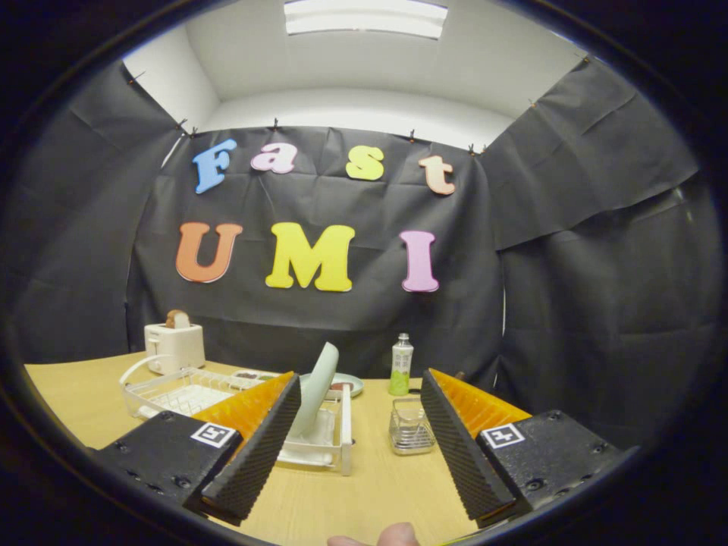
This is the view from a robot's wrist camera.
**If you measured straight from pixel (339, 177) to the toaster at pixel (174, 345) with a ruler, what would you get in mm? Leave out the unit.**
1060

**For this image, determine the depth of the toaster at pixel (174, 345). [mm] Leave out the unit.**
499

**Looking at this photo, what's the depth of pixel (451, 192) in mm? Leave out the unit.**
1194

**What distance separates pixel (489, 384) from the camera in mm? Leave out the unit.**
939

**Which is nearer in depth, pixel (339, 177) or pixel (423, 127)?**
pixel (339, 177)

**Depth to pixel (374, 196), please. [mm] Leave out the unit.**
1120

